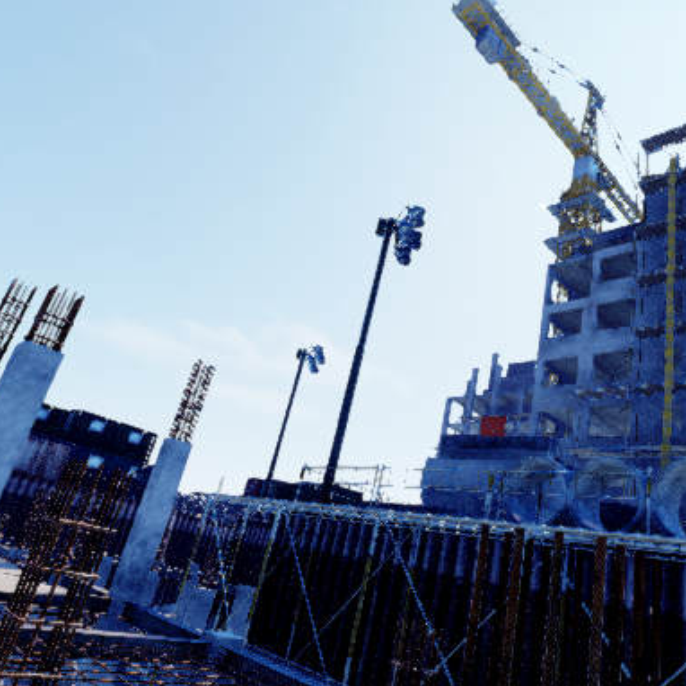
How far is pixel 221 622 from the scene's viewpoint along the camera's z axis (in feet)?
107

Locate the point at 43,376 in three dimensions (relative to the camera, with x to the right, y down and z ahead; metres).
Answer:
(-4.84, 0.55, 10.06)

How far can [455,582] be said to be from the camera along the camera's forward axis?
42.3 ft

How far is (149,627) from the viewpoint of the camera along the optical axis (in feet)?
45.3

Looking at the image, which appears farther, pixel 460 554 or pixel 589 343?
pixel 589 343

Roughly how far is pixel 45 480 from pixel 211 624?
13501 millimetres

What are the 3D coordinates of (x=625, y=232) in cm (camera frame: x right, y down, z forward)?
(2637, -1025, 5071)

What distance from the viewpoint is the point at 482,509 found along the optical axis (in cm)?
1726

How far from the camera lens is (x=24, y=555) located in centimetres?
2242

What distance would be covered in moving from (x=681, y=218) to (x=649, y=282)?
4761 millimetres

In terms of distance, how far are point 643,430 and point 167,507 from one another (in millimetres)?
29877

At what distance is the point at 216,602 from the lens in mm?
33839

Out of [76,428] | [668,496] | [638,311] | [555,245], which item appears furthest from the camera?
[555,245]

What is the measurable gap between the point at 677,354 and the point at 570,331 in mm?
10131

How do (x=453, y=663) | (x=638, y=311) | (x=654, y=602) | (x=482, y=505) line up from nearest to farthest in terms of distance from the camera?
(x=654, y=602), (x=453, y=663), (x=482, y=505), (x=638, y=311)

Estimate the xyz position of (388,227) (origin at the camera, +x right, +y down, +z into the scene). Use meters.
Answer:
(1.90, -4.57, 22.59)

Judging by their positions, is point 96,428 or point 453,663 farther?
point 96,428

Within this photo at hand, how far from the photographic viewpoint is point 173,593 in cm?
4488

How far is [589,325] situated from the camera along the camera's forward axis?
133 ft

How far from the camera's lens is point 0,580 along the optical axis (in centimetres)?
1421

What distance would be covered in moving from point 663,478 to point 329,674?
9672mm

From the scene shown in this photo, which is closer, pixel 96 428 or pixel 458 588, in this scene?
pixel 458 588

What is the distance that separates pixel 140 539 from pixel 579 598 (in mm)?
15340
